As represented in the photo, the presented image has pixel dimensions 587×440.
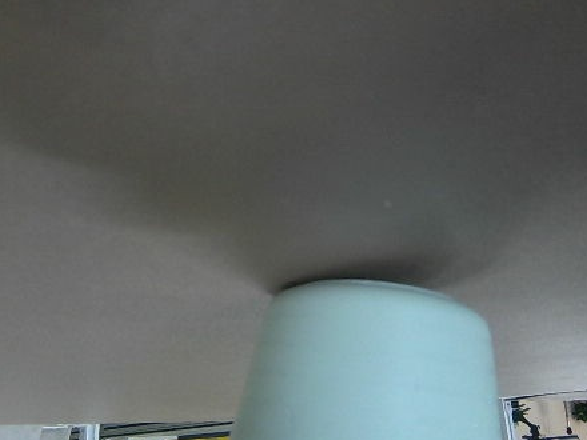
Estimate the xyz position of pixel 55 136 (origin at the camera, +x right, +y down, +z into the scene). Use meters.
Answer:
(-0.031, -0.011, 0.080)

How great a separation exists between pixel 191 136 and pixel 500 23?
0.04 m

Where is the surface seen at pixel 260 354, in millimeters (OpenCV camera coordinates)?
(-7, 28, 129)

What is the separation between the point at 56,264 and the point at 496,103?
0.320 ft

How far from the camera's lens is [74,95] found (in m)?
0.07

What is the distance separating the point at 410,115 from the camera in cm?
8.0

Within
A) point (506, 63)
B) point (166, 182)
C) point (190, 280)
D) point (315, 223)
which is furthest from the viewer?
point (190, 280)

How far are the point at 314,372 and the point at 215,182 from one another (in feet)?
0.14

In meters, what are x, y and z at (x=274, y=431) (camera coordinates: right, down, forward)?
(-0.003, 0.037, 0.110)

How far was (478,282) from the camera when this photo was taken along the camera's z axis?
0.560 ft

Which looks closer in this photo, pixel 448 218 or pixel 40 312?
pixel 448 218

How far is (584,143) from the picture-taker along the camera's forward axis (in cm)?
9.0

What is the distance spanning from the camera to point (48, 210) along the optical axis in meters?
0.10

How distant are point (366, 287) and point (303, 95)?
6.5 centimetres

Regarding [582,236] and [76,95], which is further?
[582,236]

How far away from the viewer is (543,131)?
0.09 meters

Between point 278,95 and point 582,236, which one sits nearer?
point 278,95

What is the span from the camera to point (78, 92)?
0.07 meters

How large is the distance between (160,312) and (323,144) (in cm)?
11.4

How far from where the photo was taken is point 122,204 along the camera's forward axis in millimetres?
103

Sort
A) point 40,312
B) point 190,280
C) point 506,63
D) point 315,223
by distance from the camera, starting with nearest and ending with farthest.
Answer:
point 506,63 → point 315,223 → point 190,280 → point 40,312

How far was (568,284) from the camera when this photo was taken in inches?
7.12
